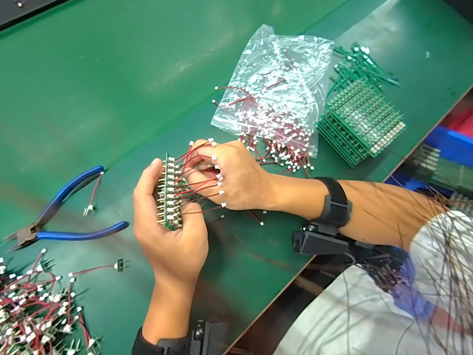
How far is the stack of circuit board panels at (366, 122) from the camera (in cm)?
32.7
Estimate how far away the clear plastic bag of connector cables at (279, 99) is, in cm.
36.7
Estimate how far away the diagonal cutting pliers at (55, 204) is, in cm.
28.6
